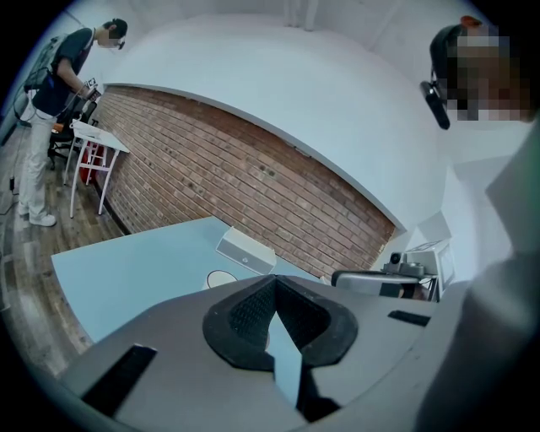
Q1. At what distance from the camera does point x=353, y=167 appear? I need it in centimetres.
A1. 63.7 cm

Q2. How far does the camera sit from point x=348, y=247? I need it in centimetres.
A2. 81.0 cm

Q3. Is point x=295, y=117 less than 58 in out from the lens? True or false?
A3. True

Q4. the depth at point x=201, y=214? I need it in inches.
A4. 31.5 in

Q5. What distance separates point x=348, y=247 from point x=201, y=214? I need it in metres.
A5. 1.051 m

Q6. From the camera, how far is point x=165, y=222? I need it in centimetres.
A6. 80.8 cm

